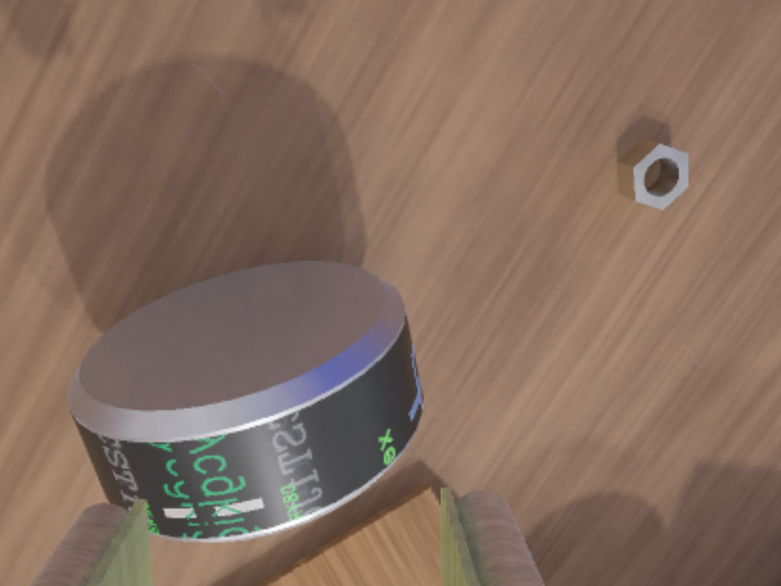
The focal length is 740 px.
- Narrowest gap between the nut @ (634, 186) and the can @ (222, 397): 9.2 cm
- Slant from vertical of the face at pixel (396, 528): 60 deg
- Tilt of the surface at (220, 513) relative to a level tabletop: 18 deg
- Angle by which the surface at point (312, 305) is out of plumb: 0 deg
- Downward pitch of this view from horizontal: 65 deg
